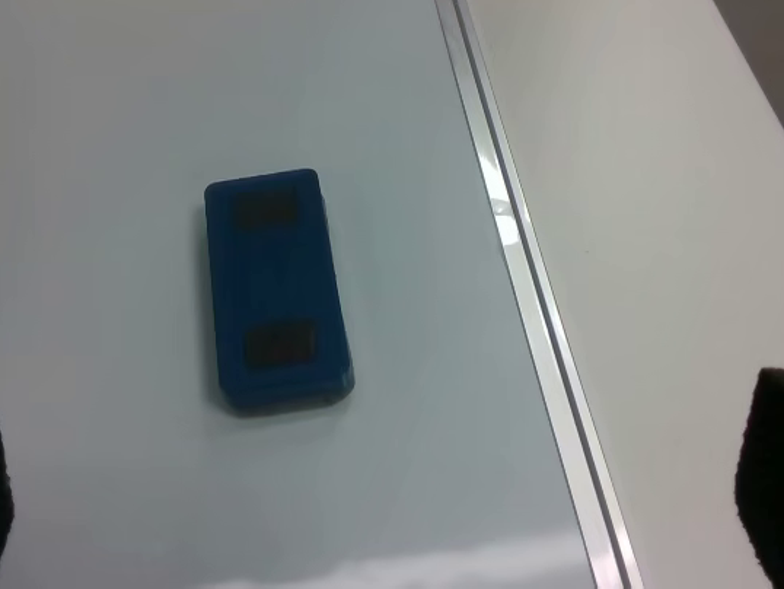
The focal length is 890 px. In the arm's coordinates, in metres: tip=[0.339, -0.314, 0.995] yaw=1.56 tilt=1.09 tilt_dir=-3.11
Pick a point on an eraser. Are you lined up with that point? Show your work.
Eraser: at (277, 289)
Spot straight below the gripper: below the image
Offset right in the image ≈ -0.045 m
Offset up in the image ≈ 0.178 m
Image right, in the arm's axes = (cos(yaw), sin(yaw)) = (cos(1.56), sin(1.56)) = (0.011, 1.000)
Image up, in the arm's axes = (-sin(yaw), cos(yaw)) = (-1.000, 0.011)
Move = offset right × image right + offset up × image up = -0.045 × (0.011, 1.000) + 0.178 × (-1.000, 0.011) = (-0.178, -0.043) m
Target = tip + move = (0.339, -0.314) + (-0.178, -0.043) = (0.161, -0.357) m
Length of the move = √((-0.178)² + (-0.043)²) = 0.183 m
Lined up (within 0.02 m)? 0.183 ≥ 0.02, so no
